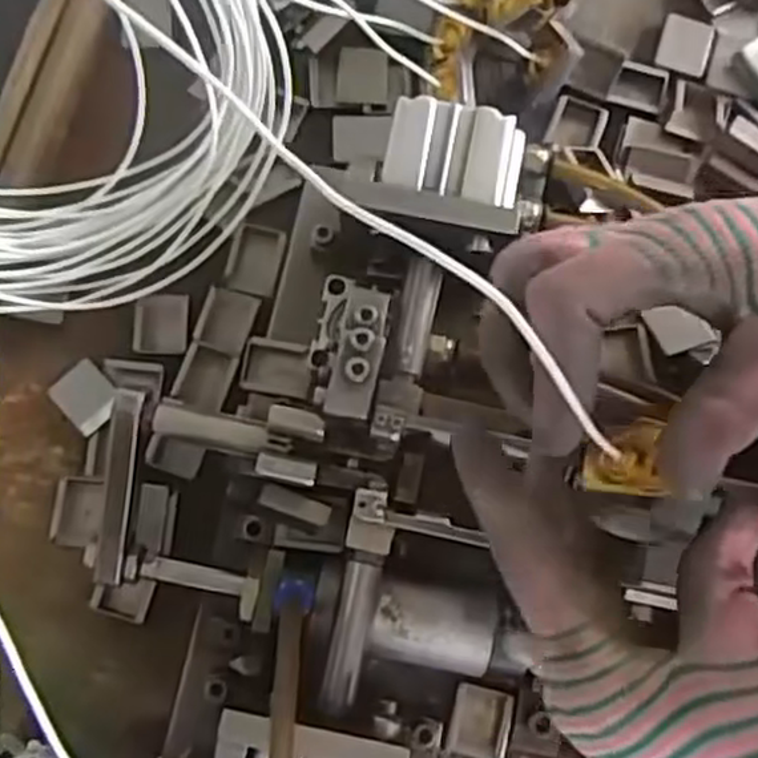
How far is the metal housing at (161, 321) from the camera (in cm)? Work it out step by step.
Opposite edges: (160, 294), (160, 355)
Physical size ~ 3.1 cm
Apparent size = 355 - 294 = 61 px
Focal length ~ 880 px
Distance from the camera = focal length * physical size / apparent size = 880 * 3.1 / 61 = 44.7 cm
